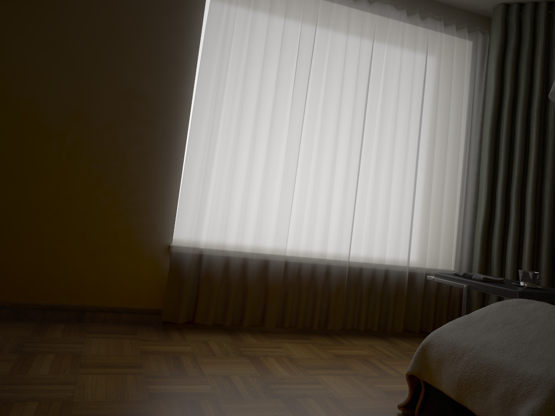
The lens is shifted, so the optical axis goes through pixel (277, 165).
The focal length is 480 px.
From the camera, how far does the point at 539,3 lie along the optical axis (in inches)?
136

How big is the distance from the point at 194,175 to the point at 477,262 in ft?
6.90

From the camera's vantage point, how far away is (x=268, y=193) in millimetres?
3021

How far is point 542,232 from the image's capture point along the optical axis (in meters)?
3.25

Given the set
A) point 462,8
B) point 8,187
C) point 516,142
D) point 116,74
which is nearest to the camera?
point 8,187

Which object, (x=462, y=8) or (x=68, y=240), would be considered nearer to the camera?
(x=68, y=240)

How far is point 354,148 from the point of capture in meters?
3.23

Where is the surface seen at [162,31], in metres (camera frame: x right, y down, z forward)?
(-0.70, -0.82, 2.94)

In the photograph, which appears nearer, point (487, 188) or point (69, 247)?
point (69, 247)

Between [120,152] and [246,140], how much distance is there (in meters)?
0.76

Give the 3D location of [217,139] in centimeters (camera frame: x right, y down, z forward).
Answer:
(-37, -16, 296)

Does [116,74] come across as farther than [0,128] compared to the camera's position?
Yes

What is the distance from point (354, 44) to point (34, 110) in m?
2.06

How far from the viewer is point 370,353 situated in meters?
2.77

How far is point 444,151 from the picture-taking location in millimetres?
3460

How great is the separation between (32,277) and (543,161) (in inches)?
132

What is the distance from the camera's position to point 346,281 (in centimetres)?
315

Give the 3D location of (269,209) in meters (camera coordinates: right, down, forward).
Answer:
(-0.05, 0.28, 3.03)

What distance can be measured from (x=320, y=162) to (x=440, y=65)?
1208mm

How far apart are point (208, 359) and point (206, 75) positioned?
162 cm

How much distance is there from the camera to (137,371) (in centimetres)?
206

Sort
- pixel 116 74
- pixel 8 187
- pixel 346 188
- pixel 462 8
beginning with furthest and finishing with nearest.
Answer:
pixel 462 8 → pixel 346 188 → pixel 116 74 → pixel 8 187

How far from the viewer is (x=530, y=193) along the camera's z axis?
3296 millimetres
